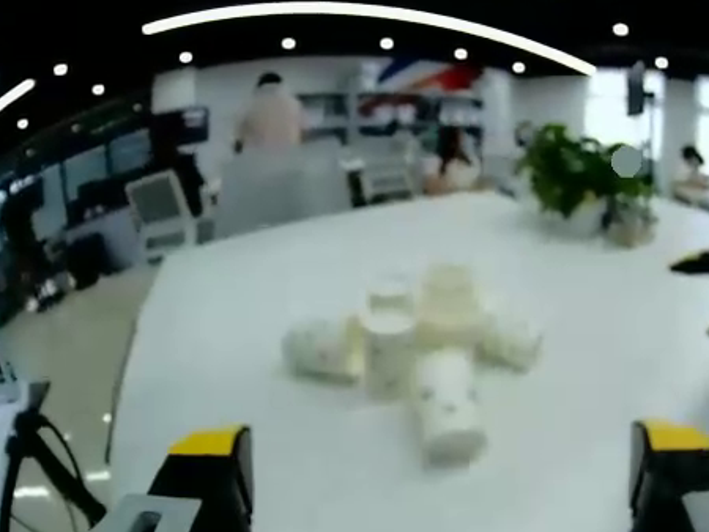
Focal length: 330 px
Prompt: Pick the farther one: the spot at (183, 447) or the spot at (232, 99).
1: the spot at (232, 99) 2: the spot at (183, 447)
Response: 1

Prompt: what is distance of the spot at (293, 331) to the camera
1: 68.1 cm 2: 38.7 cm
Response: 2

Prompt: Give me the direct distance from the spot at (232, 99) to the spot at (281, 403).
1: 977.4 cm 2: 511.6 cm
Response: 2

